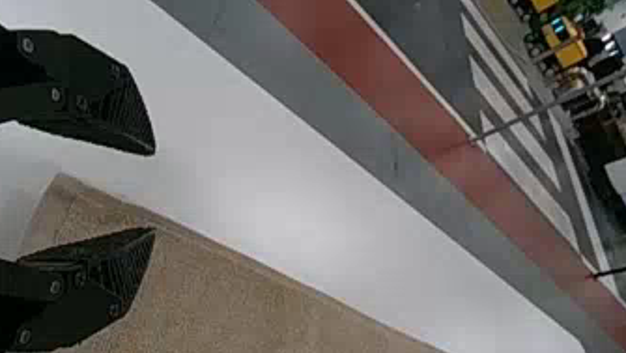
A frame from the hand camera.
### For this image, determine the depth of the surface at (412, 165).
approximately 2.52 metres

### How far back from the lens is the towel at (271, 340)?
approximately 0.30 metres

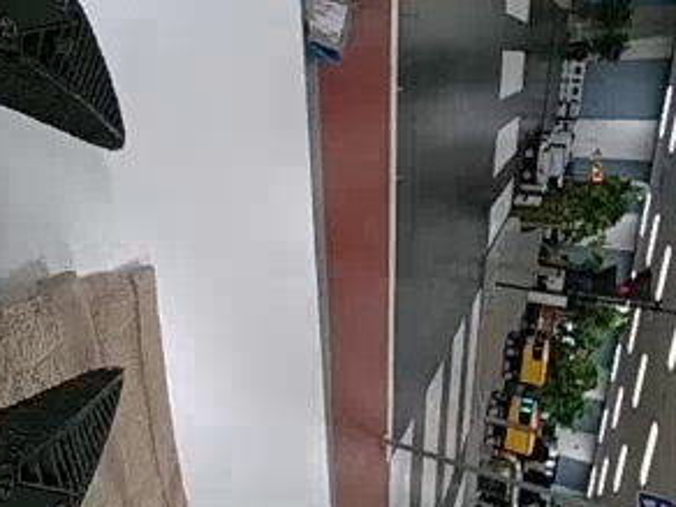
### For this image, determine the depth of the towel at (107, 329).
approximately 0.23 metres

### How far back from the lens is the surface at (510, 248)?
approximately 7.81 metres

